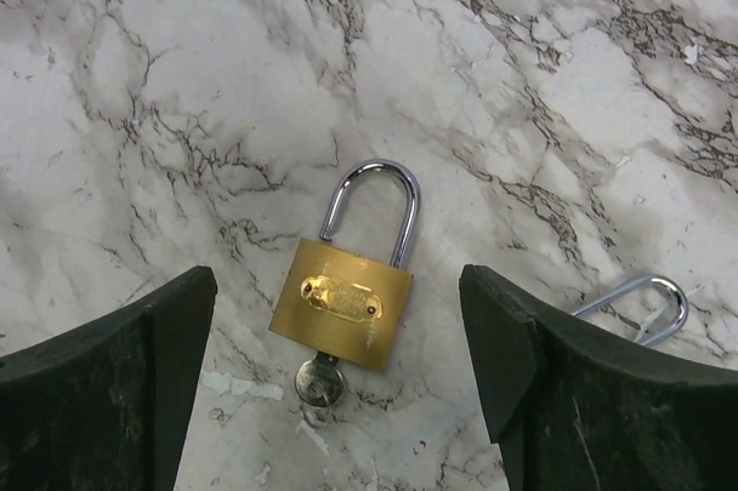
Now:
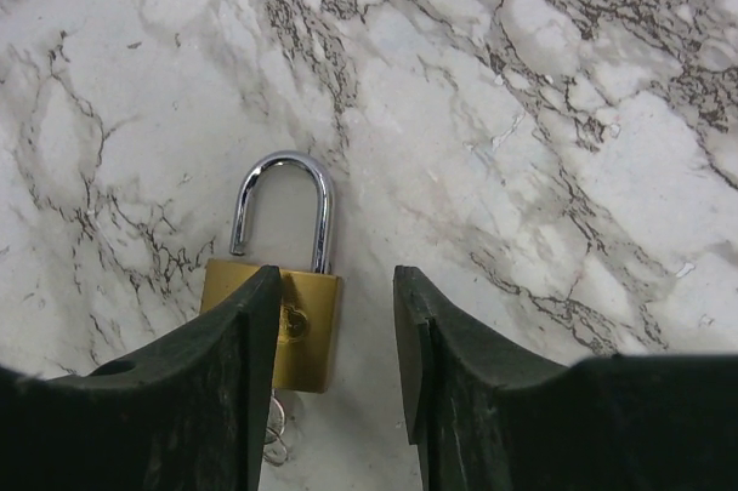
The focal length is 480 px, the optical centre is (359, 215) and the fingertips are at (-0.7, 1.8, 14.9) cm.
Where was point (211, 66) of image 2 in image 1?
[243, 7]
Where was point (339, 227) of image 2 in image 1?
[346, 131]
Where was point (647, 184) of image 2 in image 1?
[593, 97]
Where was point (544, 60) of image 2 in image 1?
[513, 3]
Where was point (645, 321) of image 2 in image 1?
[592, 201]
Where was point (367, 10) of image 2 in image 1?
out of view
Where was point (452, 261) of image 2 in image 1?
[438, 156]
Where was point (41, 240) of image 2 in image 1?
[91, 145]
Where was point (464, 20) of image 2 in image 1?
out of view
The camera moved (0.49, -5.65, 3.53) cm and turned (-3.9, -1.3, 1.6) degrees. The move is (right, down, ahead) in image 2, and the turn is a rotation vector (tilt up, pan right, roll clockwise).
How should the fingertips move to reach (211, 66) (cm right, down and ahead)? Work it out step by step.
Match in image 1: (243, 7)
Lens distortion: small
With the camera's turn undone = (243, 7) rotated by (3.9, 1.3, -1.6) degrees = (245, -28)
Parallax in y = -28 − 66 = -94 px
Pixels from centre = -28 − 215 = -243 px
Depth = (focal length × move down − pixels from centre × move ahead) / parallax = (480 × (-5.65) − (-243) × 3.53) / (-94) = (-2712 − (-857.79)) / (-94) = -1854.21 / (-94) = 19.7 cm
Right of the camera = (x − centre x) × depth / focal length = (211 − 359) × 19.7 / 480 = -6.1 cm
Down from the camera = (y − centre y) × depth / focal length = (66 − 215) × 19.7 / 480 = -6.1 cm
Offset = (right, down, depth) − fingertips = (-6.1, -6.1, 19.7) − (-0.7, 1.8, 14.9) = (-5.4, -7.9, 4.8) cm
Between the fingers? no
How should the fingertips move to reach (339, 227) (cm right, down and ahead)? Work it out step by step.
Match in image 1: (346, 131)
Lens distortion: small
With the camera's turn undone = (346, 131) rotated by (3.9, 1.3, -1.6) degrees = (354, 97)
Parallax in y = 97 − 227 = -130 px
Pixels from centre = 97 − 215 = -118 px
Depth = (focal length × move down − pixels from centre × move ahead) / parallax = (480 × (-5.65) − (-118) × 3.53) / (-130) = (-2712 − (-416.54)) / (-130) = -2295.46 / (-130) = 17.7 cm
Right of the camera = (x − centre x) × depth / focal length = (339 − 359) × 17.7 / 480 = -0.7 cm
Down from the camera = (y − centre y) × depth / focal length = (227 − 215) × 17.7 / 480 = 0.4 cm
Offset = (right, down, depth) − fingertips = (-0.7, 0.4, 17.7) − (-0.7, 1.8, 14.9) = (0.0, -1.4, 2.8) cm
Between the fingers? no
